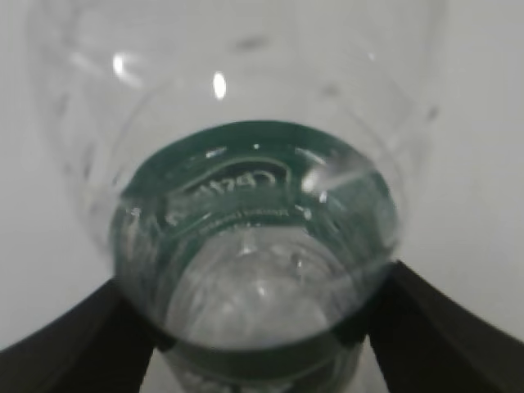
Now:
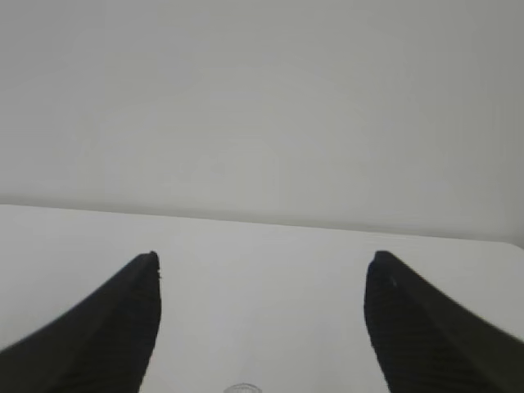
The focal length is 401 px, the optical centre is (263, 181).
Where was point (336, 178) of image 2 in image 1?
out of view
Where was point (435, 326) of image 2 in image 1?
on the gripper
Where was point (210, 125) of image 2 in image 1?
out of view
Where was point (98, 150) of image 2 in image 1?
out of view
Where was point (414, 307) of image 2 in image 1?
on the gripper
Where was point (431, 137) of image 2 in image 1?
out of view
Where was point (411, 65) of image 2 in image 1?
out of view
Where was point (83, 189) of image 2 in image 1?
out of view
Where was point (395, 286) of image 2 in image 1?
on the gripper
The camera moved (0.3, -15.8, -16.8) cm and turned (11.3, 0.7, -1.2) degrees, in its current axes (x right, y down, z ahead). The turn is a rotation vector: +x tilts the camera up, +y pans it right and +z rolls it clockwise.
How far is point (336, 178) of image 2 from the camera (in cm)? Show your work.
Same point in image 1: out of view, so can't triangulate
Estimated depth ≈ 53.6 cm
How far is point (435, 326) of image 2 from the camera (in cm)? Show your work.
Same point in image 1: it moves with the camera, so can't triangulate
Estimated depth ≈ 7.9 cm
